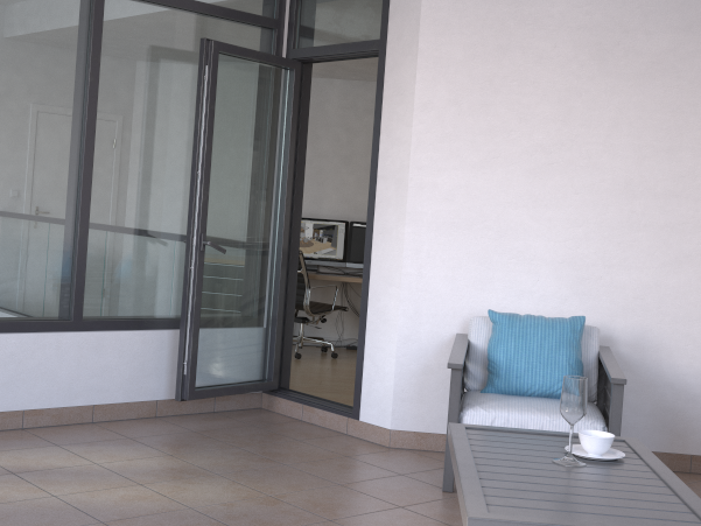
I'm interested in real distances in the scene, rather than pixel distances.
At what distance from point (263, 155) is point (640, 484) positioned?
3.51m

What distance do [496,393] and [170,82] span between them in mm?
2557

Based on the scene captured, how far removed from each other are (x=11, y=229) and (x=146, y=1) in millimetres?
1482

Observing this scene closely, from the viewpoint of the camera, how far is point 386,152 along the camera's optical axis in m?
5.67

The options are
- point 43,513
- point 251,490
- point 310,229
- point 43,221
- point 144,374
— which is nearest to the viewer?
point 43,513

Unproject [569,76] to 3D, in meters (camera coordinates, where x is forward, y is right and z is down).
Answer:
(5.47, 1.17, -0.99)

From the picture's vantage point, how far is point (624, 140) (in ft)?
17.9

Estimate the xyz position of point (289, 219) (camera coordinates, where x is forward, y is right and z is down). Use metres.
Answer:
(6.29, -0.37, -0.26)

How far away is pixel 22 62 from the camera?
532 cm

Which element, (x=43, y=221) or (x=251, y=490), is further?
(x=43, y=221)

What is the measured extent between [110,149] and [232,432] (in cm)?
169

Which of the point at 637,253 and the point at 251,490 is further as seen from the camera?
the point at 637,253

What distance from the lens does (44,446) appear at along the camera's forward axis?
510cm

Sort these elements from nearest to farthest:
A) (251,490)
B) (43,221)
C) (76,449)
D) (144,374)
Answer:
(251,490)
(76,449)
(43,221)
(144,374)

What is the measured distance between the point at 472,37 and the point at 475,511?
3.32m

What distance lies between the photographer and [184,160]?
6015 mm

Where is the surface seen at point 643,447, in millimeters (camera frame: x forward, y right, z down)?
(3747, 1055, 664)

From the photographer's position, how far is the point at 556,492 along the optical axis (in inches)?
119

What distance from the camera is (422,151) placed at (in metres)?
5.53

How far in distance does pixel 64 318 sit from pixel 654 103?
3358 millimetres

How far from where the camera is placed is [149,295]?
5.93 m

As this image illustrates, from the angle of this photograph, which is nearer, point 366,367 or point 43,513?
point 43,513

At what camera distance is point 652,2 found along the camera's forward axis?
542 centimetres
